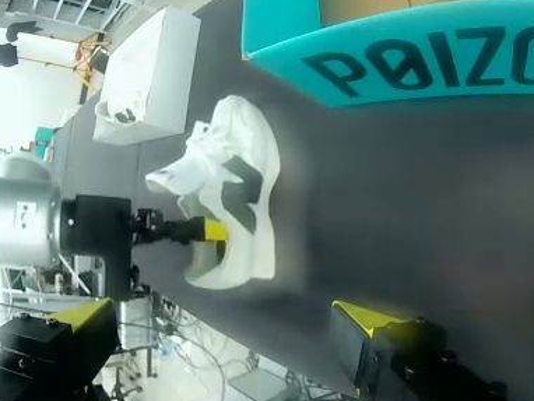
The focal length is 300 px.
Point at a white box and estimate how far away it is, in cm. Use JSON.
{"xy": [162, 101], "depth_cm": 57.2}
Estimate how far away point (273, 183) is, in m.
0.422
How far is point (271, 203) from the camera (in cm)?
42.6
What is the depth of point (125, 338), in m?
1.955
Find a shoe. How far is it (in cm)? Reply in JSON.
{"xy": [225, 175], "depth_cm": 39.2}
